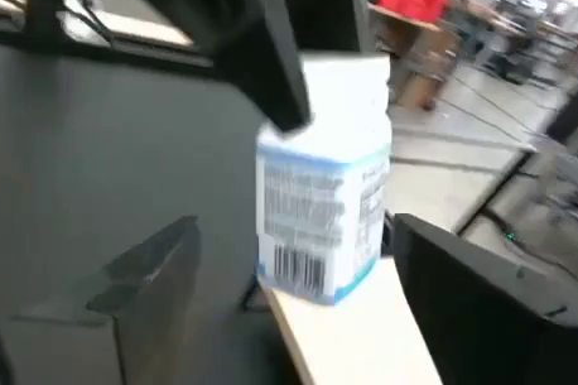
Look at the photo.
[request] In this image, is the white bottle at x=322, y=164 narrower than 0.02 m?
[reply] No
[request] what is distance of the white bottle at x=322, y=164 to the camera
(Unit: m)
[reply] 0.124 m
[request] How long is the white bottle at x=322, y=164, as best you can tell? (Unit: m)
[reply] 0.084 m
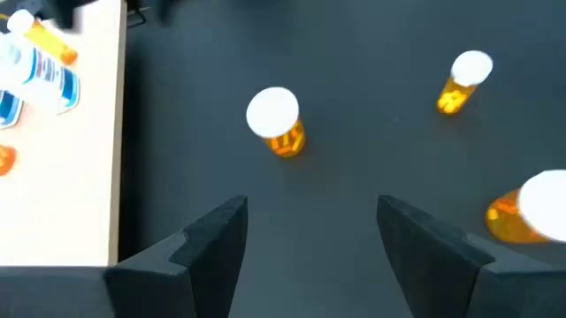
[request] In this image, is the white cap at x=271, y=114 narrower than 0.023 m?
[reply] No
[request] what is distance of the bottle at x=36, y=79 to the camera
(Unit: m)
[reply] 0.287 m
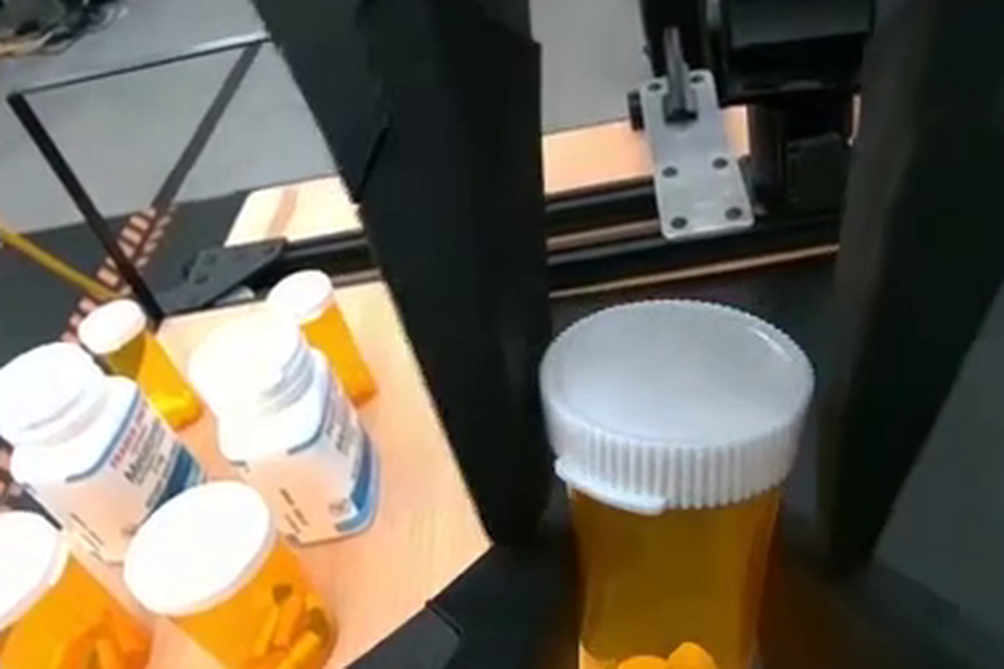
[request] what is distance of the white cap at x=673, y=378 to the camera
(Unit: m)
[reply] 0.079 m
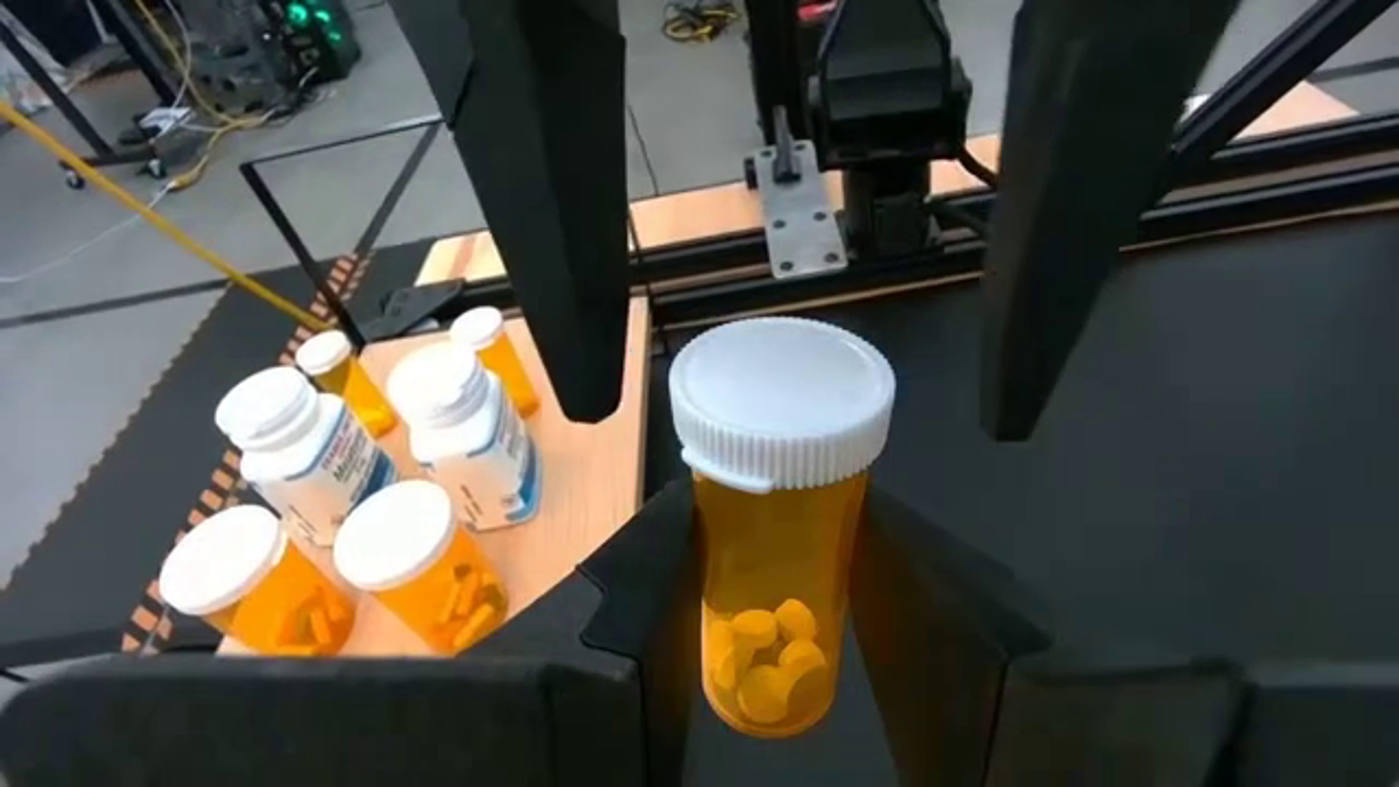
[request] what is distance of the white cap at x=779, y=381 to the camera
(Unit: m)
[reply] 0.079 m
